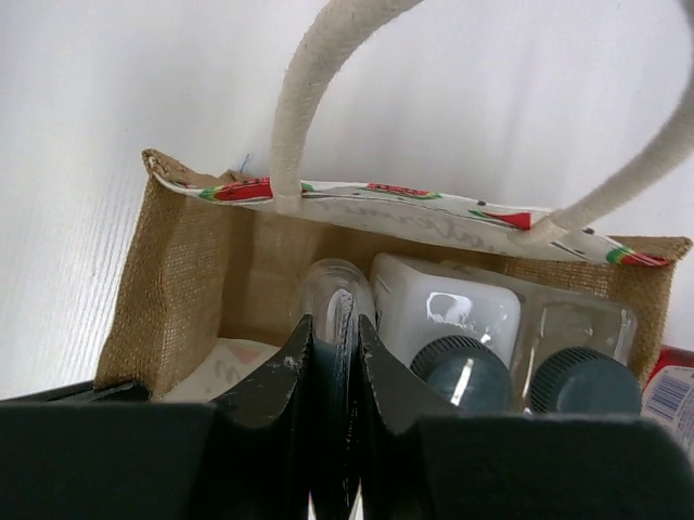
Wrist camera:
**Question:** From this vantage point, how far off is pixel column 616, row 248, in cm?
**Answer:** 16.3

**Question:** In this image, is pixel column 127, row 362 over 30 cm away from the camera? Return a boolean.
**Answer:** false

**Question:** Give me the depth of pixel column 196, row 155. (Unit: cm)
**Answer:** 30.5

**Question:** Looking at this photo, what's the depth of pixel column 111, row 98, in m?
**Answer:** 0.299

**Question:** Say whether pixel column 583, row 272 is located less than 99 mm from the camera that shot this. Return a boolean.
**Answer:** false

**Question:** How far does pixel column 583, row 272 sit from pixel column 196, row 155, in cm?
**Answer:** 25.7

